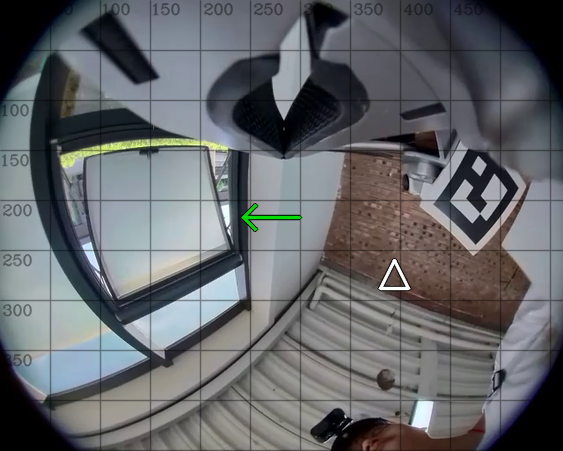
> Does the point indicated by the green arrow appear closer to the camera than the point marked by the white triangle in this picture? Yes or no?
Yes
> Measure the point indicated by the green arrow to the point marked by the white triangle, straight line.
Approximately 1793 mm
